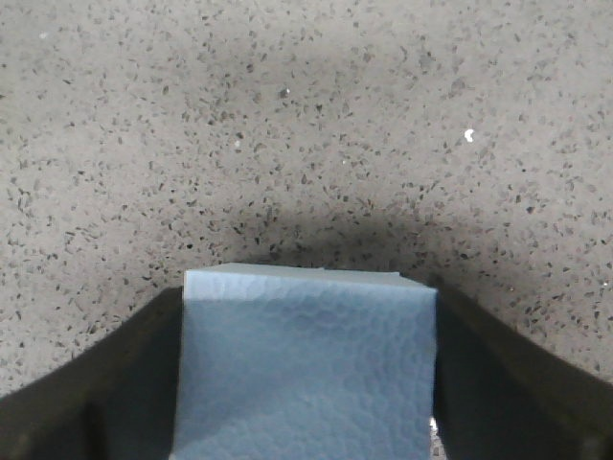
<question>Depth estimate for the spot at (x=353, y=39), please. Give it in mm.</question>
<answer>180 mm</answer>
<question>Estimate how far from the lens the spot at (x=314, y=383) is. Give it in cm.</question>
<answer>11 cm</answer>
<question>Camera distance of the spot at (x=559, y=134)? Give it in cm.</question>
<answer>18 cm</answer>
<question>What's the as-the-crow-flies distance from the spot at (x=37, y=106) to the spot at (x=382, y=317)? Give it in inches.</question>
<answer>6 in</answer>
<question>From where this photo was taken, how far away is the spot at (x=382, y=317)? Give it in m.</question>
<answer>0.11 m</answer>
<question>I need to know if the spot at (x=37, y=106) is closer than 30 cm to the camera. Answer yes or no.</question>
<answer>yes</answer>
